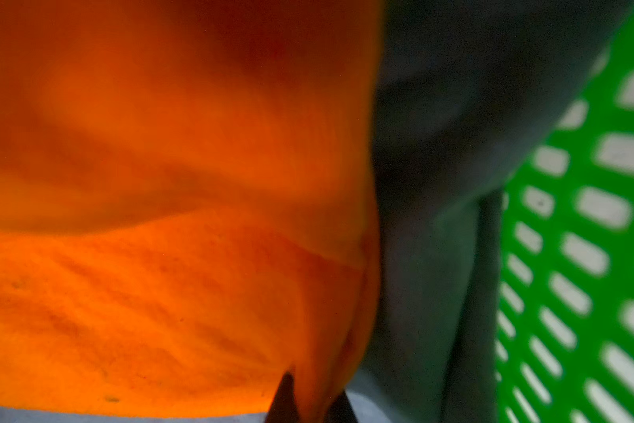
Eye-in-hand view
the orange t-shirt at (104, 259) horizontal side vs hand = left
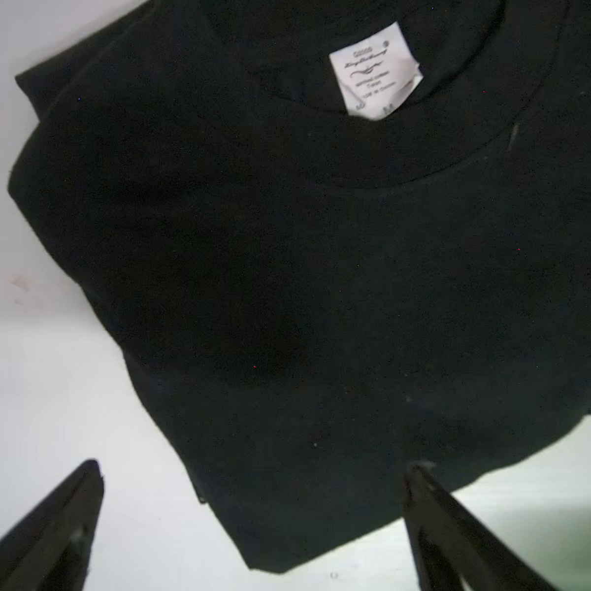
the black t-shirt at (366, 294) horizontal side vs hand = right
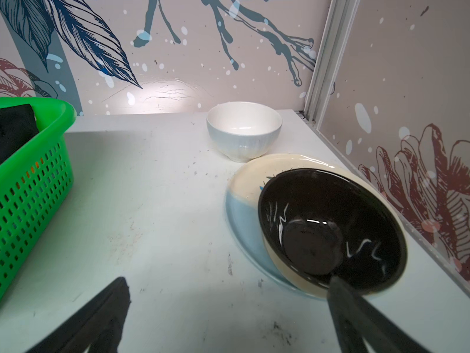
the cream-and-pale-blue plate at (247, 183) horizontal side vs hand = right
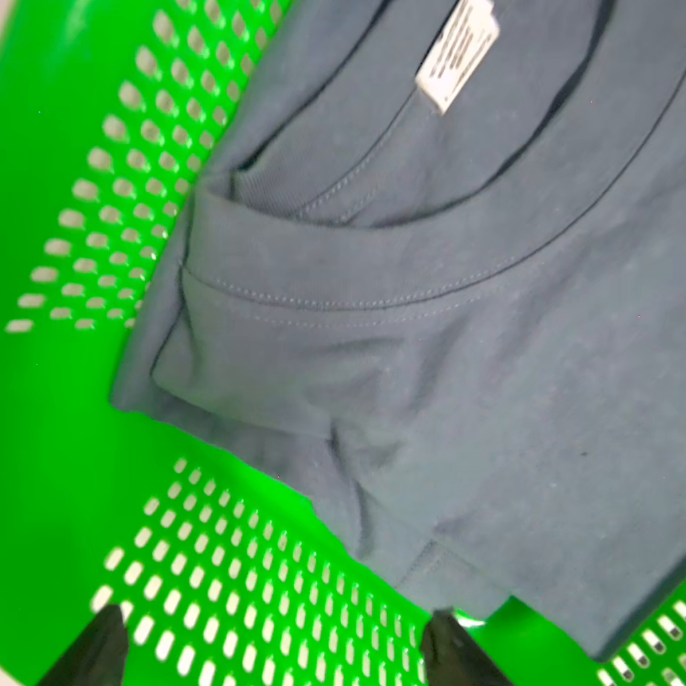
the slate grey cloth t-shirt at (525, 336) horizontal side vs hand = right
